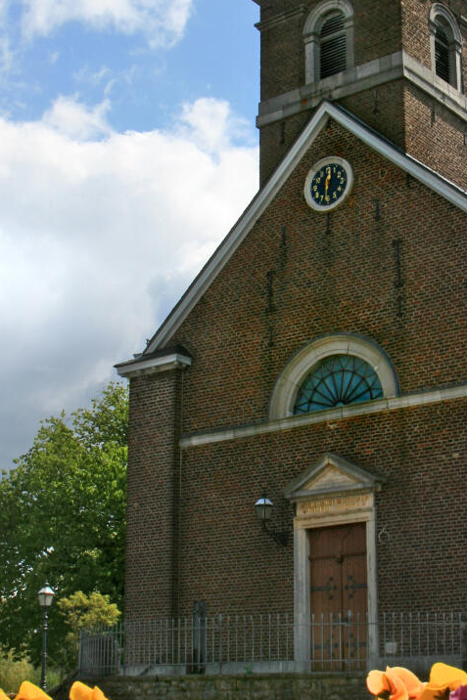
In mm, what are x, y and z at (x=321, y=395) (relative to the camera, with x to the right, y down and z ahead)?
(1602, 820, 19756)

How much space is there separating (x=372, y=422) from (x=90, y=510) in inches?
844

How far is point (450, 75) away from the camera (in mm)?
23064

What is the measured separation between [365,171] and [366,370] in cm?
377

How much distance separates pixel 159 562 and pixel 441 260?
7760 mm

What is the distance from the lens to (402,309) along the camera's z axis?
1877 centimetres

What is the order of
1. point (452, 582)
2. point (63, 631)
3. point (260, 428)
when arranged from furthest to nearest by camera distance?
point (63, 631), point (260, 428), point (452, 582)

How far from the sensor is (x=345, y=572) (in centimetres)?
1856

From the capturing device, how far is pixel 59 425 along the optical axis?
4252 centimetres

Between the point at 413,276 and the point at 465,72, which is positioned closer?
the point at 413,276

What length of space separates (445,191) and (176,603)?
905 centimetres

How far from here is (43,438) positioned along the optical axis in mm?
42554

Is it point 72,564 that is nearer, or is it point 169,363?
point 169,363

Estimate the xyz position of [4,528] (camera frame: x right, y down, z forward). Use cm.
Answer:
(-816, 639, 4029)

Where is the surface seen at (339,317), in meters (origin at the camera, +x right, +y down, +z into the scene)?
(1.92, -0.60, 19.66)

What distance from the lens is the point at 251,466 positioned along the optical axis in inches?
795

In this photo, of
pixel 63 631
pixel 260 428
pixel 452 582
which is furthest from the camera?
pixel 63 631

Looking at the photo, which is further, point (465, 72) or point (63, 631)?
point (63, 631)

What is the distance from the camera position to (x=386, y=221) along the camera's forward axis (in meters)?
19.5

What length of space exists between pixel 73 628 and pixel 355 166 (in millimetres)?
18815

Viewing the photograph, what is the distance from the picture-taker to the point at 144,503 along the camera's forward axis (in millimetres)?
21450

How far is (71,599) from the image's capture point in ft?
111

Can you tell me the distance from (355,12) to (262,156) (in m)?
3.58
